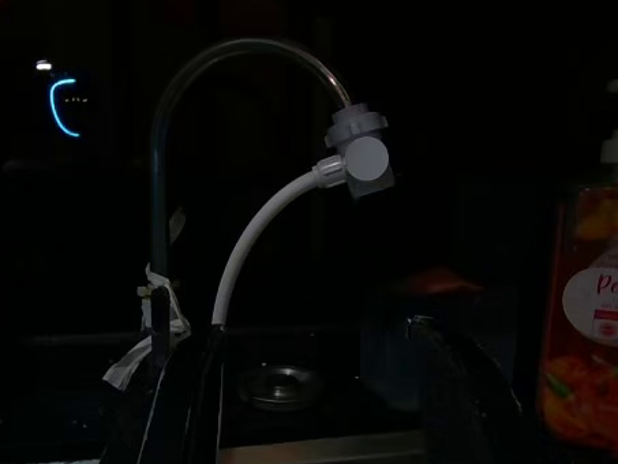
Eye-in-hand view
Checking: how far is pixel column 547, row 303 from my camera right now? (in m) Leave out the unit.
0.465
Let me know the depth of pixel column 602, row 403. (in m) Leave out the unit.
0.441
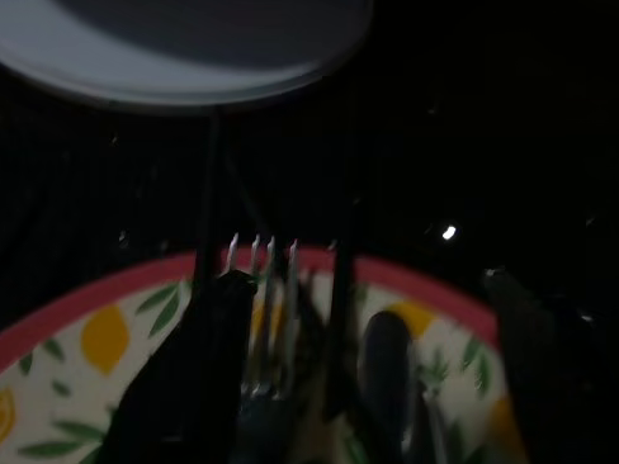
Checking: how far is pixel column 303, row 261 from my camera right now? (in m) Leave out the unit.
0.179
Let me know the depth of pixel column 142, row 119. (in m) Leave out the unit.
0.240
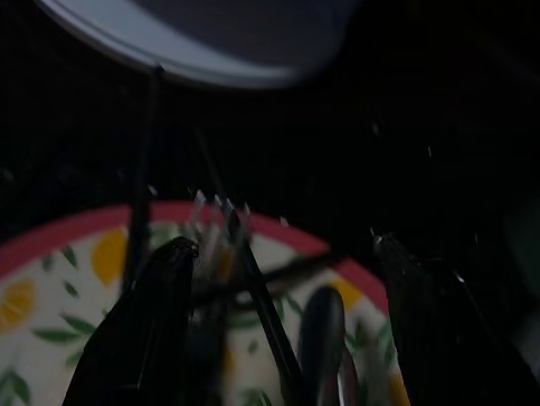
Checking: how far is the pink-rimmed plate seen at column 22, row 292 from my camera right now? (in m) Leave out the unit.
0.146
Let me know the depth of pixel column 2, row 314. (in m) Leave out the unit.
0.141
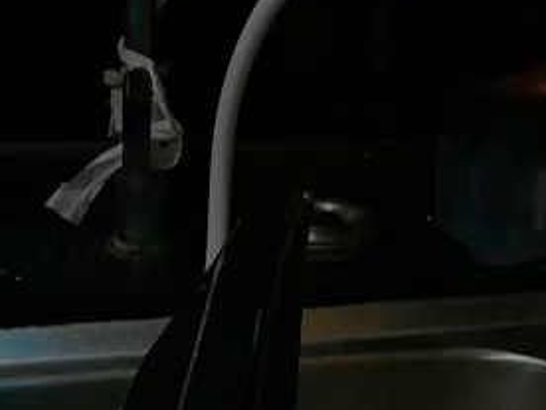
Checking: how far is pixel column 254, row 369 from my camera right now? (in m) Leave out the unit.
0.076
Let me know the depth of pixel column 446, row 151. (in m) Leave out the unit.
0.530
